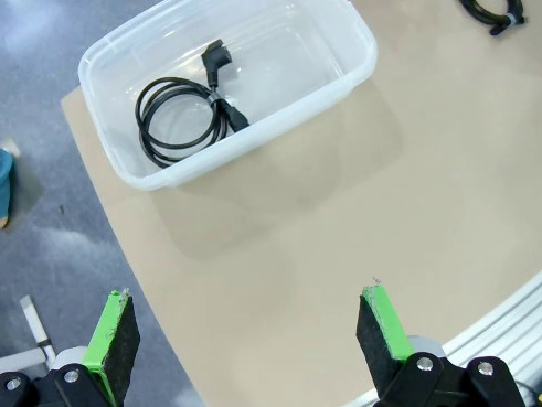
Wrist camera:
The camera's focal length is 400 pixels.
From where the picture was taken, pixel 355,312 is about 49 cm away.
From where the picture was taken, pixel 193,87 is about 51 cm away.
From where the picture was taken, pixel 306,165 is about 53 cm away.
